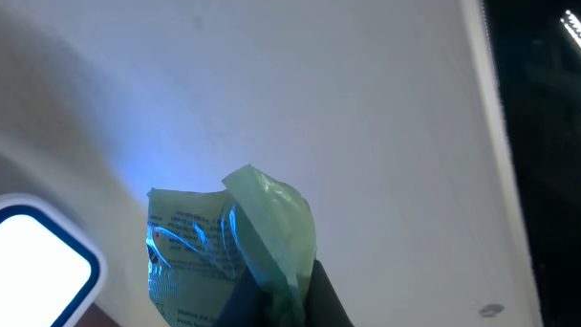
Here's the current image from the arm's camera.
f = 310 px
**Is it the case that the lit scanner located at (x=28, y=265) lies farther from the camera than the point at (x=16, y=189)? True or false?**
false

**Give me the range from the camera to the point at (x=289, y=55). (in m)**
0.192 m

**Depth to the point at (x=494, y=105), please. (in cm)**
20.2 cm

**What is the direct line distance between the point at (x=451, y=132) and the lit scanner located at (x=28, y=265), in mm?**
278 mm

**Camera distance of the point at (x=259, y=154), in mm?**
223 mm

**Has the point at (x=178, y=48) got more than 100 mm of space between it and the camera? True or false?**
true

